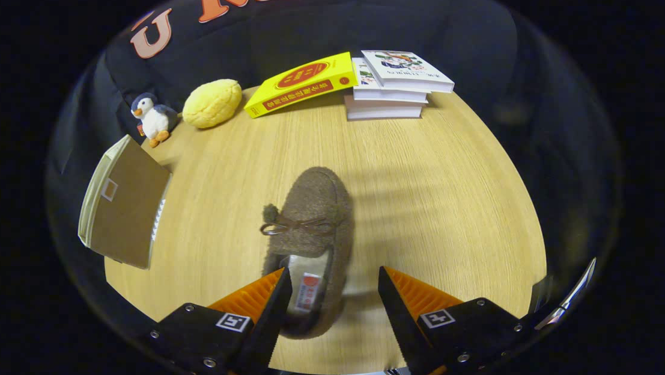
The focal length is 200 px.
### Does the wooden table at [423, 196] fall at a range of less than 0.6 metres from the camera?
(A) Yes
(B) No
(A)

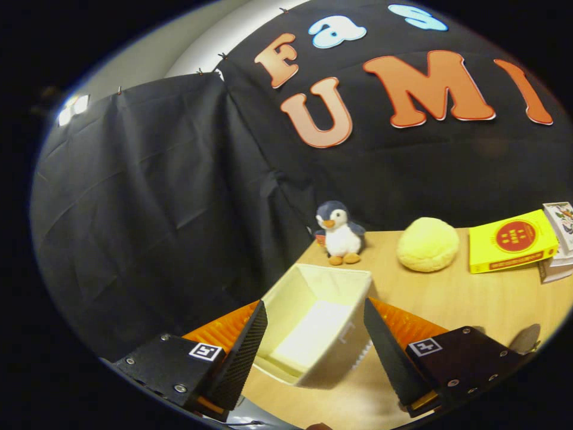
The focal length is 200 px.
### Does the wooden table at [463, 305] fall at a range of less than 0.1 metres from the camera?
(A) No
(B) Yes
(A)

